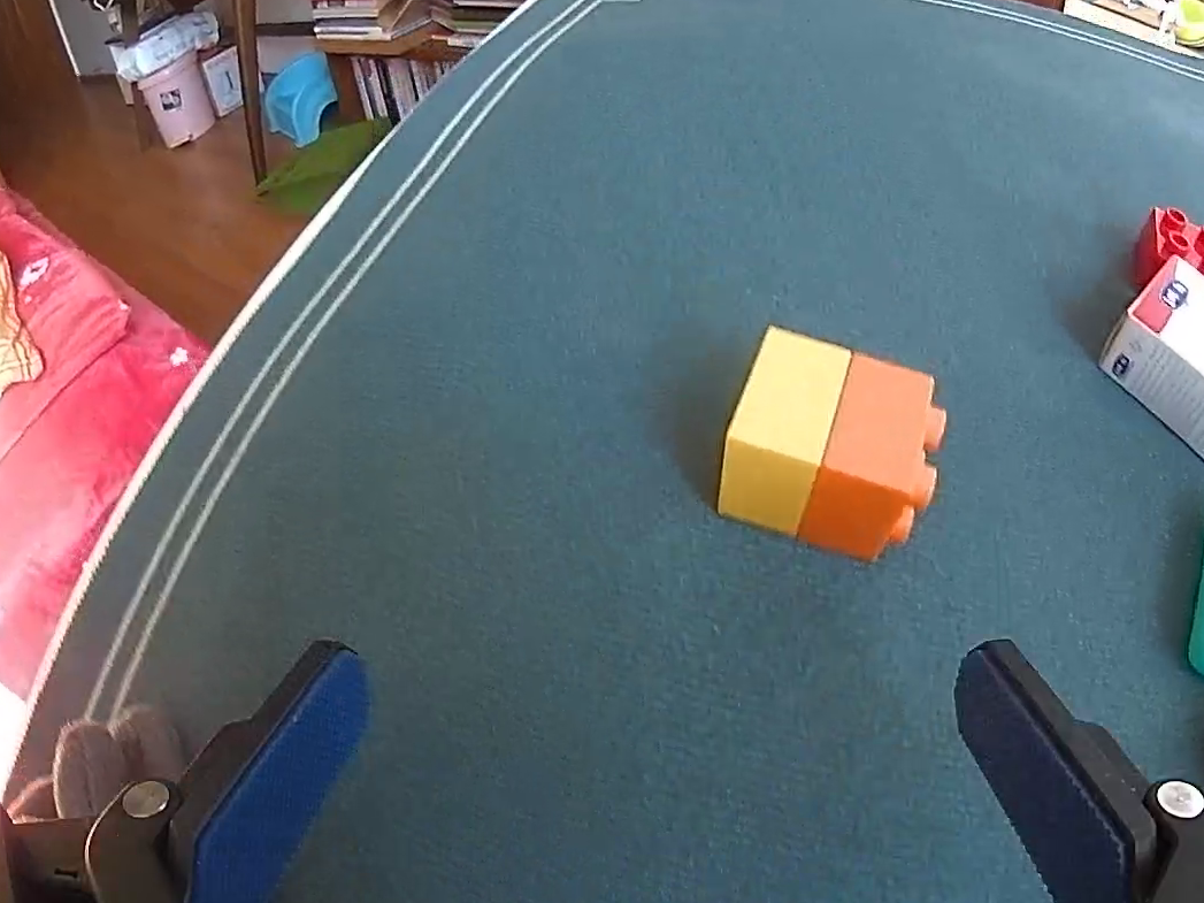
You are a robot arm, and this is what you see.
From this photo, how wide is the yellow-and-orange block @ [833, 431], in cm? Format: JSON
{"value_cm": 4.3}
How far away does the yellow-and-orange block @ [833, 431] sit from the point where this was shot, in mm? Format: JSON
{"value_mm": 141}
